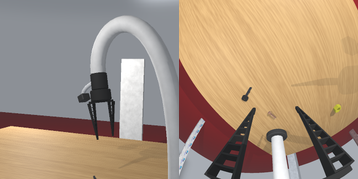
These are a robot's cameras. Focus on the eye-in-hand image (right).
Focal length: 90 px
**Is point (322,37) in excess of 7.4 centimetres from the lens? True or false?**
True

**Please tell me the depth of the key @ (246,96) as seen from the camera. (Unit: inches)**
Estimated at 9.9 inches.

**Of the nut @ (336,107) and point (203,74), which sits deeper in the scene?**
The nut @ (336,107) lies farther out.

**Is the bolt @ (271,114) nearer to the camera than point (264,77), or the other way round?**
The nearer one is point (264,77).

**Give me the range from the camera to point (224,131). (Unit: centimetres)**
Roughly 129.2 centimetres.

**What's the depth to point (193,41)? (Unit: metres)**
About 0.167 metres.

